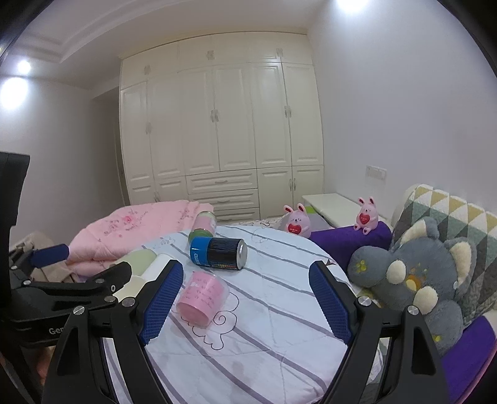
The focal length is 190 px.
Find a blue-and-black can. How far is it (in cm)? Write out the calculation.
Pixel: (207, 251)
Edges: (190, 251), (247, 254)
Apparent span = √((247 - 190)² + (254 - 251)²) = 57 px
True span ≈ 11.9 cm
Depth = focal length · true span / apparent span = 190 · 11.9 / 57 = 39.7 cm
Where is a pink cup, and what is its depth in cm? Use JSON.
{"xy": [206, 292], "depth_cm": 25.1}
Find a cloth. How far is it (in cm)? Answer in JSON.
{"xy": [116, 235], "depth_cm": 93.4}
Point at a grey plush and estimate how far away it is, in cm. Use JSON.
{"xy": [368, 269], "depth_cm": 62.0}
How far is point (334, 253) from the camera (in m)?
0.733
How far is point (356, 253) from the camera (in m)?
0.697
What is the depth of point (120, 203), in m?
3.138
